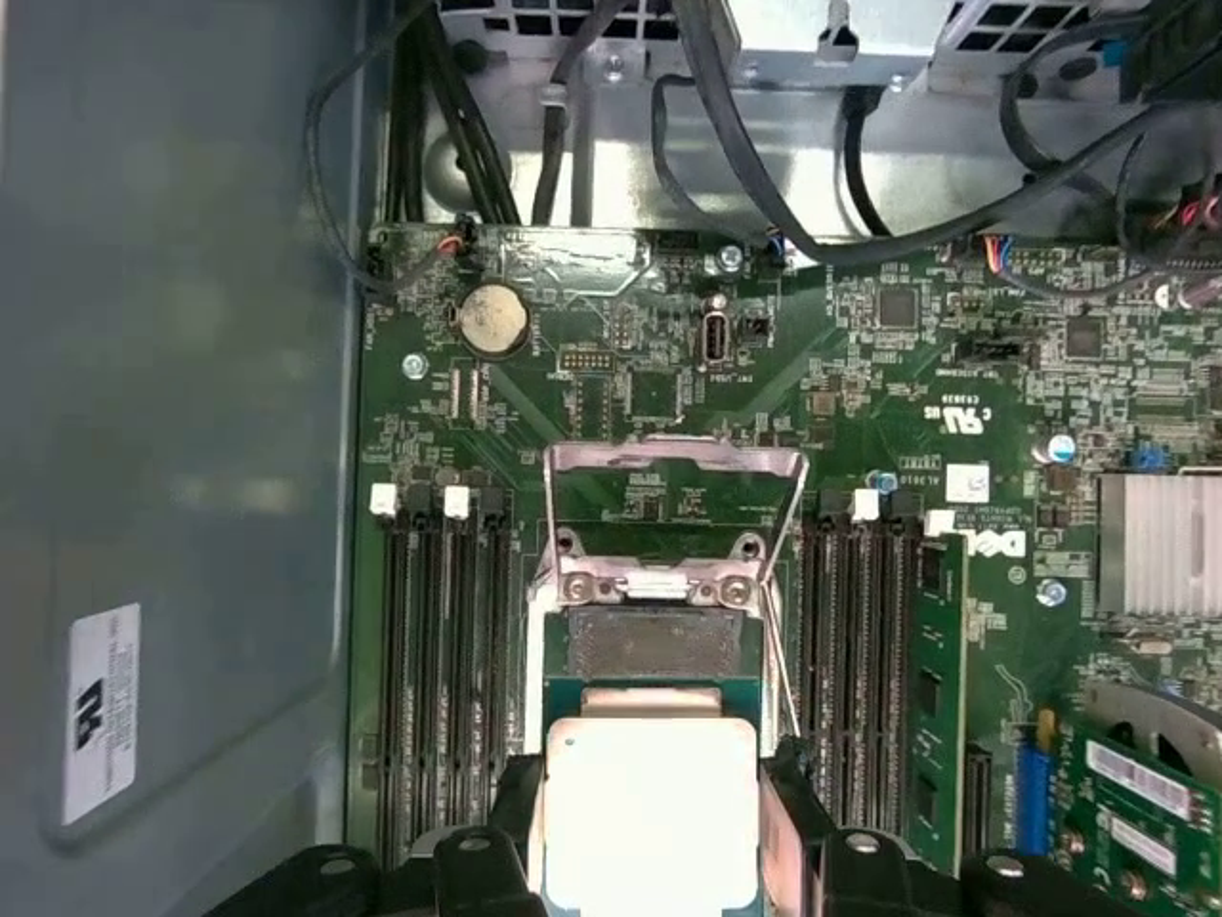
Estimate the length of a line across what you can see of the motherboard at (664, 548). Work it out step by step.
Actual size ≈ 23.0 cm
Edge pixels: (354, 543), (1135, 556)
Apparent size = √((1135 - 354)² + (556 - 543)²) = 781 px
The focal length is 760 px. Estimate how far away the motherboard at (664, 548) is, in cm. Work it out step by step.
Distance = focal length × actual size / apparent size = 760 × 23.0 / 781 = 22.4 cm
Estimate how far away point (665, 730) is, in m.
0.153
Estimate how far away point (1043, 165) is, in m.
0.218
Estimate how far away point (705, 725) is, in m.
0.152
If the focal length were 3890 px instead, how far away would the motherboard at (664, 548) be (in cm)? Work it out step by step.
Distance = focal length × actual size / apparent size = 3890 × 23.0 / 781 = 114.6 cm
